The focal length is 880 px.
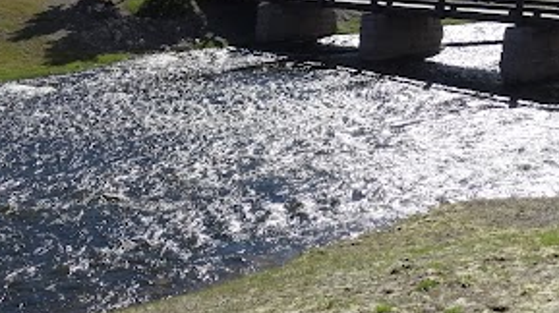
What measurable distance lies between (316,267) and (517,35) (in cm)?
2169

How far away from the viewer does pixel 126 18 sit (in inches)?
1963

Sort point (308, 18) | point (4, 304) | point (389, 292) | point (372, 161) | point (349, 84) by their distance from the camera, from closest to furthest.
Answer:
point (389, 292) → point (4, 304) → point (372, 161) → point (349, 84) → point (308, 18)

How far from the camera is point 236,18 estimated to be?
52085mm

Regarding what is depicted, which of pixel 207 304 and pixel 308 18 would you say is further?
pixel 308 18

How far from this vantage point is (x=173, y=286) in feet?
56.2

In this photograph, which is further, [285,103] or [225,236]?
[285,103]

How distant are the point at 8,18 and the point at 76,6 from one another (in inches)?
161

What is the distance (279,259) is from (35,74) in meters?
26.8

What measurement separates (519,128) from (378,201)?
28.2 feet

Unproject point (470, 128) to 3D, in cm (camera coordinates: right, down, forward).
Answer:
(612, -91, 2845)

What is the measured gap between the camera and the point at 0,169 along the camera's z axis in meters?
26.3

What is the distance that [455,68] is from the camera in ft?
130

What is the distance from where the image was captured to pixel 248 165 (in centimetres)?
2544

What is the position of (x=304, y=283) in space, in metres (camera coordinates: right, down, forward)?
(0.42, 2.14, 15.27)

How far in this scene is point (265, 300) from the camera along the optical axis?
14.5 metres

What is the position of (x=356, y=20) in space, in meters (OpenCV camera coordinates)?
(4.64, -8.18, 52.62)

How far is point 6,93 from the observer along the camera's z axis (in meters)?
38.0

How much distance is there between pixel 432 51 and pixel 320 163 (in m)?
19.4

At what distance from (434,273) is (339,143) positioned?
13.8 metres

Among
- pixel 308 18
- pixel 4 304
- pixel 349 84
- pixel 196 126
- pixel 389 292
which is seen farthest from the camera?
pixel 308 18

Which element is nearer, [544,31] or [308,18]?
[544,31]

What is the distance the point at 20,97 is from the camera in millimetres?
37108
